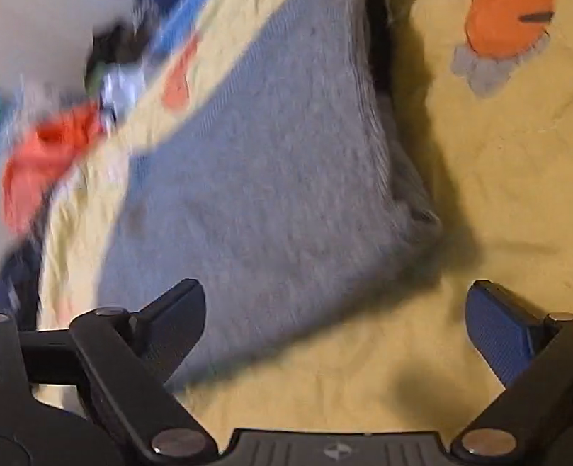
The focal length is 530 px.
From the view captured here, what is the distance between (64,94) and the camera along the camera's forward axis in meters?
2.389

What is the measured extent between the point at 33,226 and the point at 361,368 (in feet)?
3.230

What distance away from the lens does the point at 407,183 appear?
0.161m

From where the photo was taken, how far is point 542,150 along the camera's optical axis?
0.137 meters

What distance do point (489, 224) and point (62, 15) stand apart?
10.245ft

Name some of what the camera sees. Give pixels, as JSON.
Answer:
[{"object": "sweater", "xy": [271, 172]}]

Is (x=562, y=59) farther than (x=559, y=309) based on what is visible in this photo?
Yes

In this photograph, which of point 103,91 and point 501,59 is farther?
point 103,91

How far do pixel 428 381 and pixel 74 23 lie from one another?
3.131 m

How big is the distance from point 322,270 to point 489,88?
0.275 feet

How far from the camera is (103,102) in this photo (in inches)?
38.44

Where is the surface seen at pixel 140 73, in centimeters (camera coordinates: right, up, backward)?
(-27.9, 29.3, -93.3)

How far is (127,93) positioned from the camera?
36.79 inches

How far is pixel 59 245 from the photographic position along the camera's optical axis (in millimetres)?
839

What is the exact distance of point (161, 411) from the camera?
6.8 centimetres

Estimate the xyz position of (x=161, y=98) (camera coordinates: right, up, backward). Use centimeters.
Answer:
(-16.7, 17.3, -66.4)

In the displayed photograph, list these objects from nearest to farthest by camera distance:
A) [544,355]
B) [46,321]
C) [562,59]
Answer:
[544,355] → [562,59] → [46,321]

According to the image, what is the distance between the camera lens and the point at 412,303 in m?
0.165
